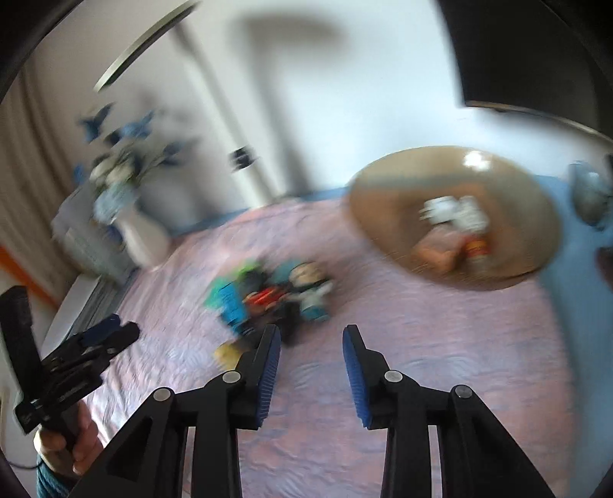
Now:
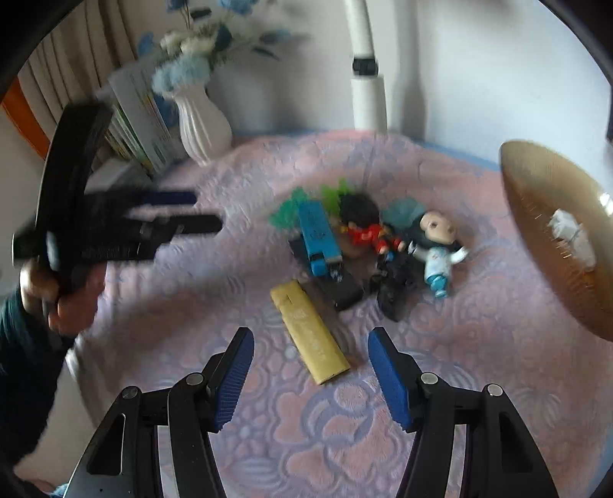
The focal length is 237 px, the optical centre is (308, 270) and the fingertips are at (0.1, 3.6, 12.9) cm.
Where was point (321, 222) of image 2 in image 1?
[234, 298]
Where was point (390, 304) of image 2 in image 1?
[286, 336]
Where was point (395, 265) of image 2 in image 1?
[284, 310]
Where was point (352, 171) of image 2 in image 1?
[252, 249]
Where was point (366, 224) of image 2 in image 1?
[259, 291]
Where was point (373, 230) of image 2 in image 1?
[264, 293]
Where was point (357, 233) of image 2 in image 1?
[253, 299]
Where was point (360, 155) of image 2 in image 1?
[257, 232]
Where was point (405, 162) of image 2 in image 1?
[287, 227]
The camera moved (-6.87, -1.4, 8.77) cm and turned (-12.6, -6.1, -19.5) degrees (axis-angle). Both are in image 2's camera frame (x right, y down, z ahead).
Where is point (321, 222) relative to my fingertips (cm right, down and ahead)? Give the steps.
Match in image 1: (234, 298)
Lens distortion: too large to triangulate
Depth by eye ~ 19.5 cm
Right of the camera = (x - centre x) * depth / focal length = (321 - 308) * 19.5 / 237 = 1.1 cm
Down from the camera = (y - centre y) * depth / focal length = (222 - 270) * 19.5 / 237 = -3.9 cm
From the fingertips = (right, down, depth) - fingertips = (1.1, -3.9, 19.5) - (0.1, 3.6, 12.9) = (1.0, -7.5, 6.6) cm
Between the fingers? no
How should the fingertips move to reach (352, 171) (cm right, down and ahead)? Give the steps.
Match in image 1: (252, 249)
Lens distortion: too large to triangulate
Depth by eye ~ 25.0 cm
Right of the camera ~ 5.0 cm
Down from the camera ~ -11.3 cm
From the fingertips = (right, down, depth) - fingertips = (5.0, -11.3, 25.0) - (0.1, 3.6, 12.9) = (4.9, -14.9, 12.1) cm
Between the fingers? no
